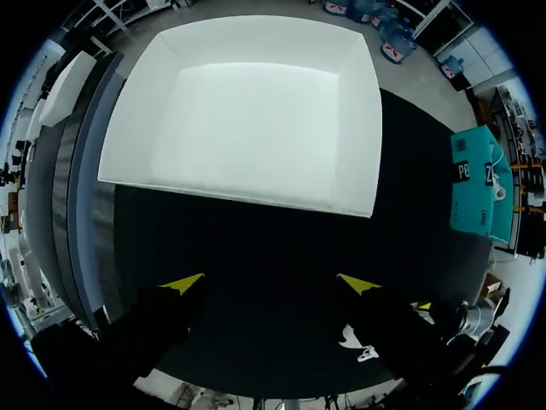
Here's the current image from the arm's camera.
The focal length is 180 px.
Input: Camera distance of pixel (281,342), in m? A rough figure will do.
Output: 0.34
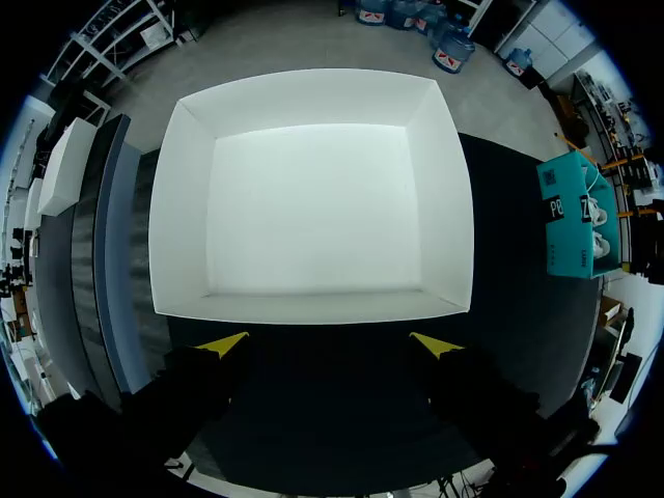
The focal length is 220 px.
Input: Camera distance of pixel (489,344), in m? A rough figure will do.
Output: 0.35
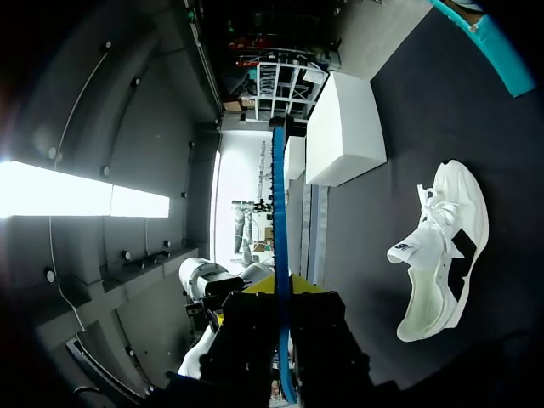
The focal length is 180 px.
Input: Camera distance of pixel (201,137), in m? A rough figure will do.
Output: 4.49
